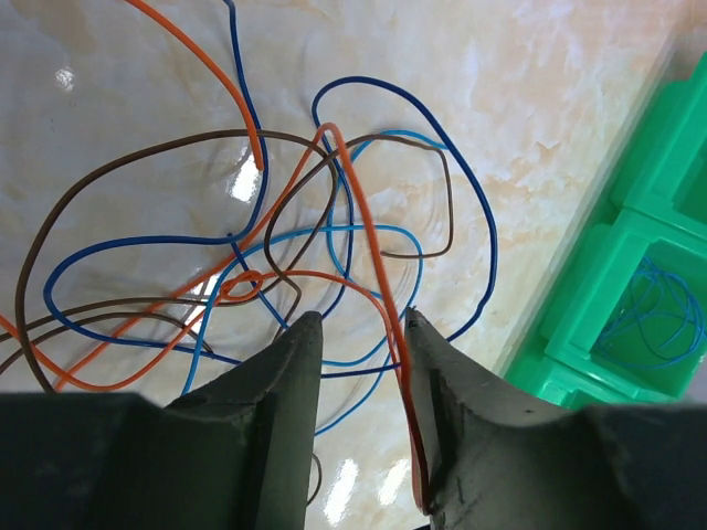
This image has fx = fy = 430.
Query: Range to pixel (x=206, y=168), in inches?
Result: Around 5.8 in
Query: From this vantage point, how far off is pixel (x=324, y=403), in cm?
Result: Around 22.8 cm
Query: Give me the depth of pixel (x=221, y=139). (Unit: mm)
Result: Around 146 mm
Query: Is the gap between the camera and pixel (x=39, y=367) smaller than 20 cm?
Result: Yep
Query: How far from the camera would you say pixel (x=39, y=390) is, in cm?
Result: Around 14.0 cm
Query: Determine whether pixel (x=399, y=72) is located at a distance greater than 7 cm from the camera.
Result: Yep
